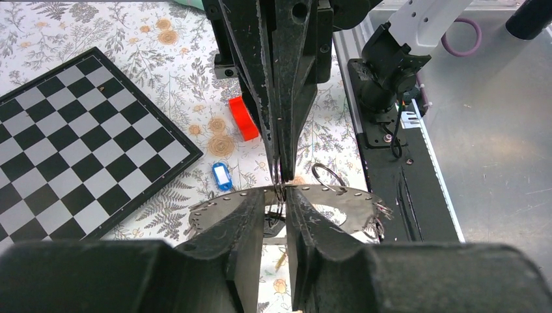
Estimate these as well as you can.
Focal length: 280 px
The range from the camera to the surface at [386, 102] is 0.484 meters.
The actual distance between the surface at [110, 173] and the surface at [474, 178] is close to 0.590 meters.
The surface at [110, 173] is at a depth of 0.419 meters.
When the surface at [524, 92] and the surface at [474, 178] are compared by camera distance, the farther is the surface at [524, 92].
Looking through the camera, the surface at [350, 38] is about 0.599 meters away.
